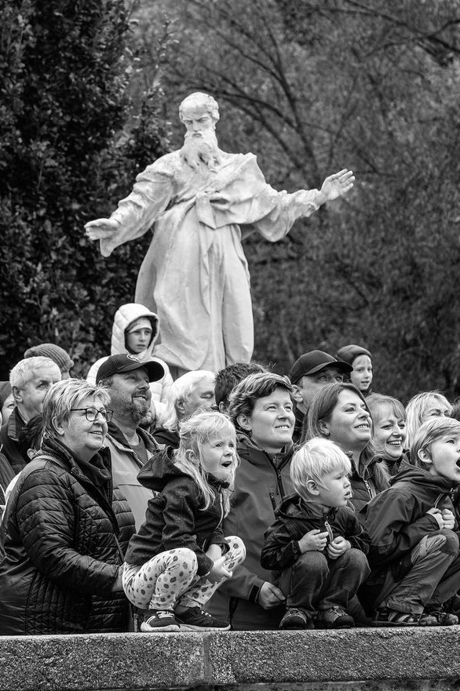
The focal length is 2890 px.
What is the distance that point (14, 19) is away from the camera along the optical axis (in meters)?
29.4

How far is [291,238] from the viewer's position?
143ft

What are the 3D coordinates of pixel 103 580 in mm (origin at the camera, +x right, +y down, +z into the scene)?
(-487, 903, 11099)

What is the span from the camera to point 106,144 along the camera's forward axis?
31068 mm

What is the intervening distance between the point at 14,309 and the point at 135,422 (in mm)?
15025

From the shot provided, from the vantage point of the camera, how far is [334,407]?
43.6 feet

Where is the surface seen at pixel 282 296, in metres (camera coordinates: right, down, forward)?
(0.75, -0.70, 41.41)

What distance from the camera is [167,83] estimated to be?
140 ft

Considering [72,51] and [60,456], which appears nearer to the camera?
[60,456]

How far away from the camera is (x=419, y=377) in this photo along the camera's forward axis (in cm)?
3684

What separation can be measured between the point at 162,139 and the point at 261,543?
2015cm

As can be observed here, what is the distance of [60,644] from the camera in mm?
10169

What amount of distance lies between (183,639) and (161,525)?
676mm

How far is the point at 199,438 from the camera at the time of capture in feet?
36.6

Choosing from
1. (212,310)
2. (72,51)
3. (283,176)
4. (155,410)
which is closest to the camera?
(155,410)

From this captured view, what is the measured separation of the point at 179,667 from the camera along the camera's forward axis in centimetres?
1032

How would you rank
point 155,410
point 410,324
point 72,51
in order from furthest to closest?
point 410,324, point 72,51, point 155,410

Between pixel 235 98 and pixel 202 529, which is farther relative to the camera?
pixel 235 98

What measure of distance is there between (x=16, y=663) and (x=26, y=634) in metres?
0.87

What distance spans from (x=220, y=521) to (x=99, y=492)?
0.83m

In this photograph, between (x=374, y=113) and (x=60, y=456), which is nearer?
(x=60, y=456)

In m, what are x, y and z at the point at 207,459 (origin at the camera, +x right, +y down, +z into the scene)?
(-0.09, 0.44, 11.11)

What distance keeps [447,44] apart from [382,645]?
30.3 metres
